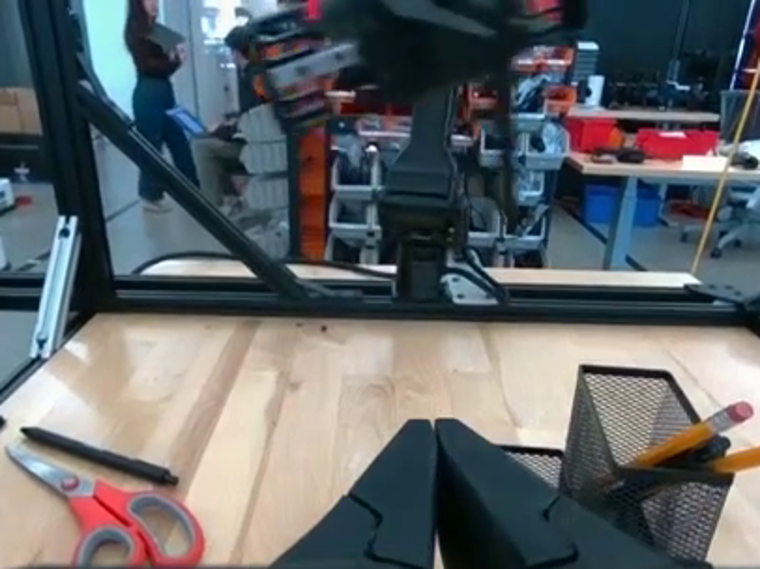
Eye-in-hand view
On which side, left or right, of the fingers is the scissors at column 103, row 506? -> Left.
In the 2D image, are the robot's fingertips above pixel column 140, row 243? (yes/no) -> No.
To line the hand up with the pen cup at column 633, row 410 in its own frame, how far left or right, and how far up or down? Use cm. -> Right 13.8 centimetres, down 10.3 centimetres.
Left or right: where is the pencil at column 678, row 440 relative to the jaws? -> Right.
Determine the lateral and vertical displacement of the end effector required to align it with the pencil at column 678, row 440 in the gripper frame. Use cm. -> Right 13.1 centimetres, down 8.6 centimetres.
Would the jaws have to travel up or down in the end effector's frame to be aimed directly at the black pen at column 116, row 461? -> Down.
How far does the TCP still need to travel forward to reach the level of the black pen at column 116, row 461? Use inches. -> 10.4 inches.
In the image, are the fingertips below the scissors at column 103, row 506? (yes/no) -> No.
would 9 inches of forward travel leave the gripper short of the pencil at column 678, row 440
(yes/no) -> No.
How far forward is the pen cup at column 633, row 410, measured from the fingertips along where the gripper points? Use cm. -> 21.1 centimetres.
